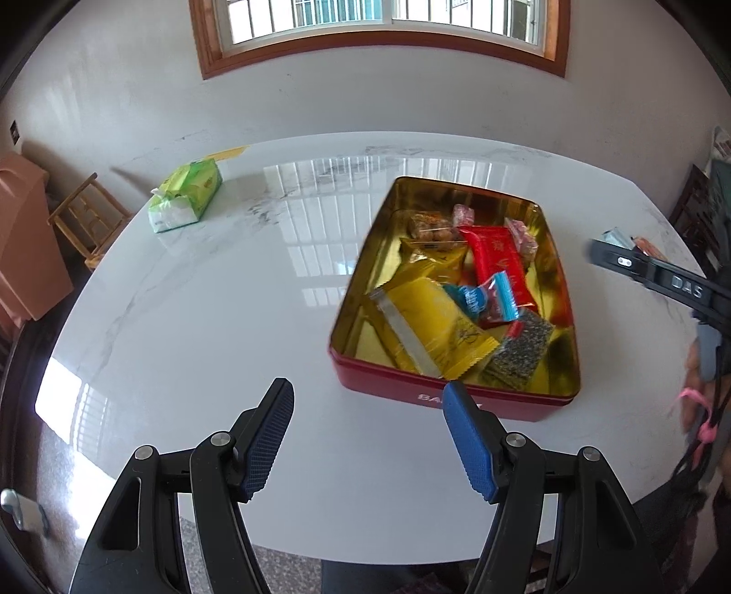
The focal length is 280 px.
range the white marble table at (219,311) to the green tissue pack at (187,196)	23 cm
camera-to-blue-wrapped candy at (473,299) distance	21 cm
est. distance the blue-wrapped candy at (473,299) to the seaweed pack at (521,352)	6 cm
